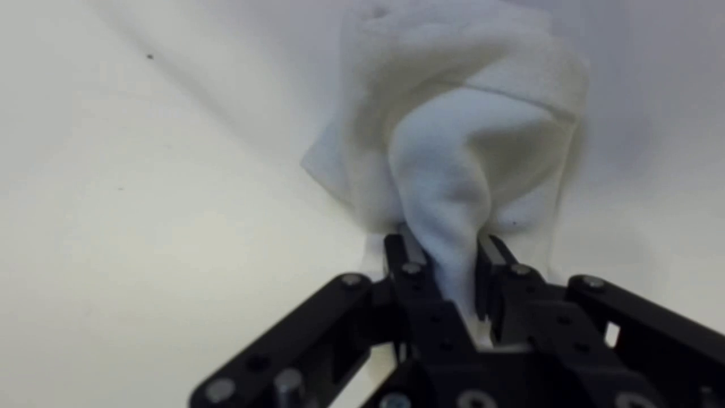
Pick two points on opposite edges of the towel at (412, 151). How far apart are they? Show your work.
Actual size ≈ 9.9 cm
Endpoints: (323, 132), (560, 184)
Size in pixels = √((560 - 323)² + (184 - 132)²) = 243 px
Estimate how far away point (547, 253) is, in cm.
18.6
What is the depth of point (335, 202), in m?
0.191
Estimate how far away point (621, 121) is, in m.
0.163
